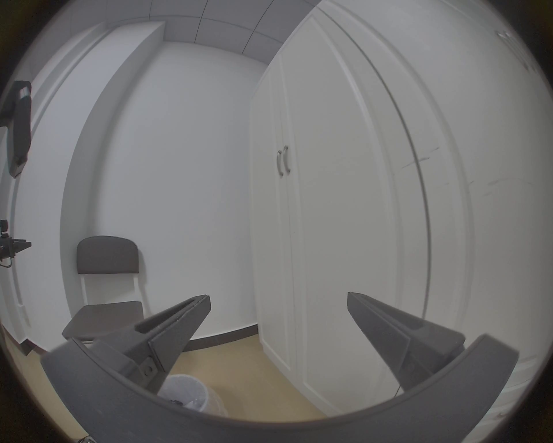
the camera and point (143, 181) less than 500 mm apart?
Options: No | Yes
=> No
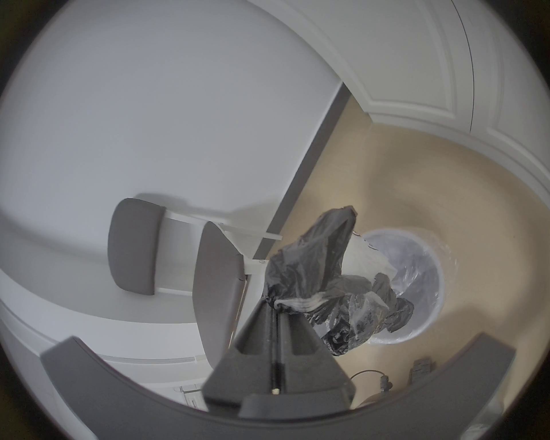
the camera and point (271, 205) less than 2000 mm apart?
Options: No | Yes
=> Yes
